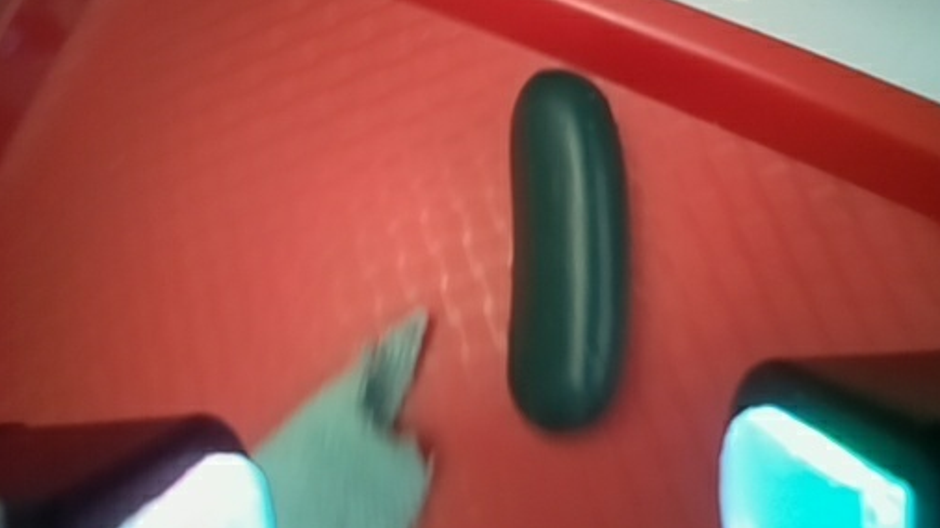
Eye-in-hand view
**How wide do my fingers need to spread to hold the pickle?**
Around 0.024 metres

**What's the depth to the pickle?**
Around 0.126 metres

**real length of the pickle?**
Around 0.075 metres

